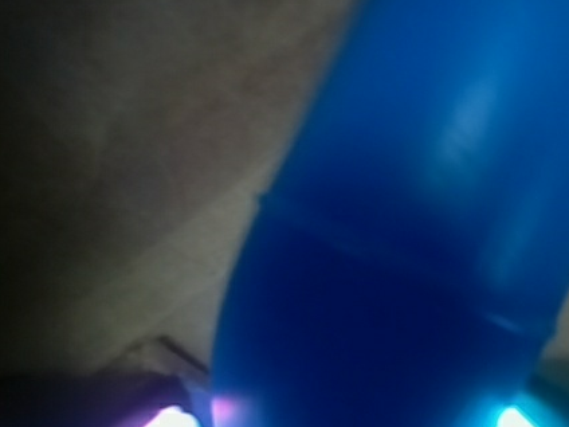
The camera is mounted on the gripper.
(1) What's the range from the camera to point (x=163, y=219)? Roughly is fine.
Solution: Close to 6 centimetres.
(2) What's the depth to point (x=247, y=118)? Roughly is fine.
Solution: The depth is 6 centimetres.
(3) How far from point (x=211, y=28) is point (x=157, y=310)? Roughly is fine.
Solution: roughly 4 centimetres
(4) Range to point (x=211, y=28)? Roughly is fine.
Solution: 6 centimetres, roughly.
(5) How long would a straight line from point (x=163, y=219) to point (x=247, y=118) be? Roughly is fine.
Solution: Looks like 2 centimetres.
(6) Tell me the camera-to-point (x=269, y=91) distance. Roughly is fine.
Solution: Its depth is about 6 centimetres.
